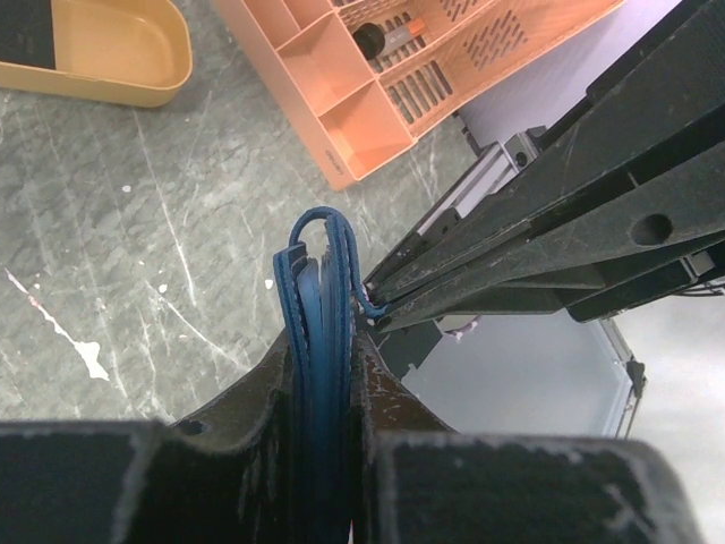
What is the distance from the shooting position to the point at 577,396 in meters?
0.828

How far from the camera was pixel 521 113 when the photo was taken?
75.6 centimetres

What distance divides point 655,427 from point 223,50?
138.5cm

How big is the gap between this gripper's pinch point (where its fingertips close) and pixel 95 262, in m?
0.339

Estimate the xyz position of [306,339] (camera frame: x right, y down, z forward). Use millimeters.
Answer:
(-12, 15, 105)

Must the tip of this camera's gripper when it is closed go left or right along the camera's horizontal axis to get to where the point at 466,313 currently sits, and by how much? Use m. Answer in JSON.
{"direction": "right", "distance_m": 0.044}

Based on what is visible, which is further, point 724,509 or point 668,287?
point 724,509

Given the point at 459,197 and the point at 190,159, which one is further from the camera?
the point at 459,197

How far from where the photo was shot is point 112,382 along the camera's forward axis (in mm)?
398

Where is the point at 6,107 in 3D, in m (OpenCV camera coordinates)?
(-0.289, -0.134, 0.388)

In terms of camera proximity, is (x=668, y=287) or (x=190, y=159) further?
(x=190, y=159)

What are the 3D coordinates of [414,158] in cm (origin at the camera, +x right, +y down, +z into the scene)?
(7.2, -15.8, 68.3)

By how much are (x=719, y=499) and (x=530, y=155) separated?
1.660 m

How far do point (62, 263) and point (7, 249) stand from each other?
0.127 feet

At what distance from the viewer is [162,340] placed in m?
0.429

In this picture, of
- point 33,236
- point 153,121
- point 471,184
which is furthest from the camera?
point 471,184

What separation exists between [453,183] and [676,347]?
2.401ft

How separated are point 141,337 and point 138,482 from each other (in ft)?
1.405

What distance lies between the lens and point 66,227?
398 millimetres

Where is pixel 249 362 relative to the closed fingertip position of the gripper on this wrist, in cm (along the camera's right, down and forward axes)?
(-10.2, 7.0, 32.6)

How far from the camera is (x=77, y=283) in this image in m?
0.396

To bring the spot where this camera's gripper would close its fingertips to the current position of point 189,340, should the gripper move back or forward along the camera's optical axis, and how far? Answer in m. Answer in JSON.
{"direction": "forward", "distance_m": 0.295}

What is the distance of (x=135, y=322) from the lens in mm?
418

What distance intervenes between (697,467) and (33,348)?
1.594 metres

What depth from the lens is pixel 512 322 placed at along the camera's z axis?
2.468 ft

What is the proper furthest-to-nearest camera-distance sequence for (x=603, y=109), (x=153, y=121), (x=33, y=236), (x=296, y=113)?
(x=296, y=113), (x=153, y=121), (x=33, y=236), (x=603, y=109)

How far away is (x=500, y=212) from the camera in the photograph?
0.462 ft
